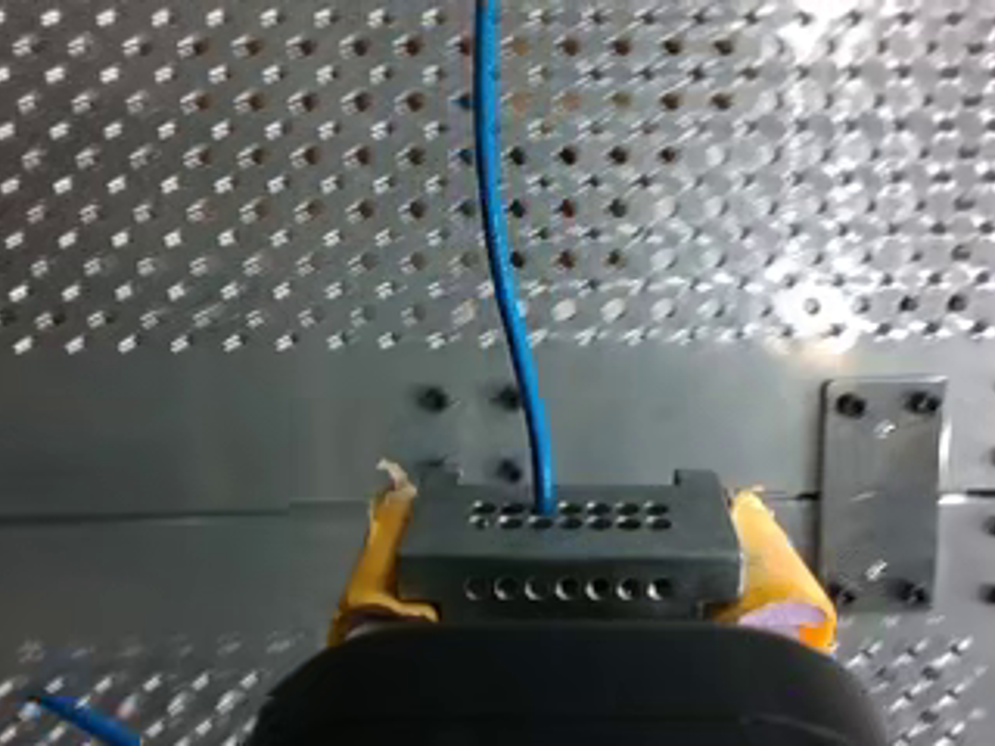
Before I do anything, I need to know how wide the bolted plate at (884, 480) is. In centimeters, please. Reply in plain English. Approximately 4.9 cm.
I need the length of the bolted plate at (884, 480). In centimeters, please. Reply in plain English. It comes to about 10.0 cm.
